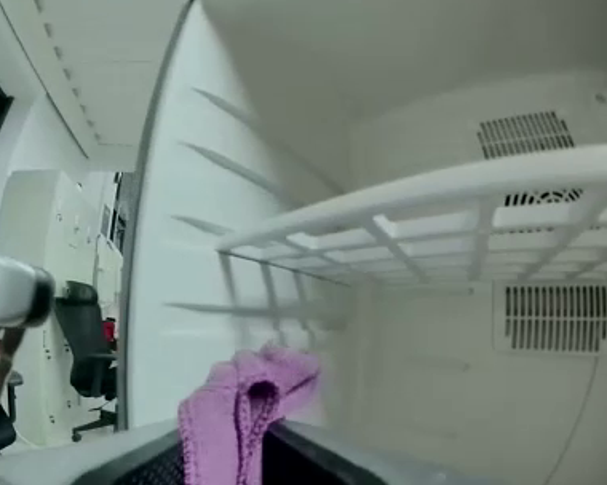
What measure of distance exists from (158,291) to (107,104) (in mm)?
2812

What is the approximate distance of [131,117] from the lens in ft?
6.62

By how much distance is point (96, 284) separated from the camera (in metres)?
1.93

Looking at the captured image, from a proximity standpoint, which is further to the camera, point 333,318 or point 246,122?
point 333,318

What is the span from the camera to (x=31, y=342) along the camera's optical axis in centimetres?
72.7

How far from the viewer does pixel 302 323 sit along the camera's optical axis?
0.522 ft

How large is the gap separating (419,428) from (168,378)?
0.21 m

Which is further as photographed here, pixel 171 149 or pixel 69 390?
pixel 69 390

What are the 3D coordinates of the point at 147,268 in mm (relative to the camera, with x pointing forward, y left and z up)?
(85, 63, -9)

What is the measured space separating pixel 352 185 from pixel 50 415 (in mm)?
1880

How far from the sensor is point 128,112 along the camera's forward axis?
1957mm

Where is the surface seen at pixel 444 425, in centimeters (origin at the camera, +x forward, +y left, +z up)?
(16.2, -13.0, -14.2)

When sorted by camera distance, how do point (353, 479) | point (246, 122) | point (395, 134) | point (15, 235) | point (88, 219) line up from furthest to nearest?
point (88, 219), point (15, 235), point (395, 134), point (246, 122), point (353, 479)

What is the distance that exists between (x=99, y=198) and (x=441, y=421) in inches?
147.53

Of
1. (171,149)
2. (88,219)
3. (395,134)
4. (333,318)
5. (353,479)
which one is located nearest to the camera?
(353,479)

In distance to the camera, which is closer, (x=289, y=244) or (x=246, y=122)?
(x=289, y=244)

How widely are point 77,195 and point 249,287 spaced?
2037 millimetres

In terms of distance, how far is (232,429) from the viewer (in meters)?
0.07

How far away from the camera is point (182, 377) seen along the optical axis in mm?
85

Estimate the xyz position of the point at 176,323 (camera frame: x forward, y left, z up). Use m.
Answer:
(0.089, 0.054, -0.033)

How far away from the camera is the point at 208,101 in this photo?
12.8cm

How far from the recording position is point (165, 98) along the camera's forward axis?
10.7 cm

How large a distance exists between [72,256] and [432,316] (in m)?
2.00
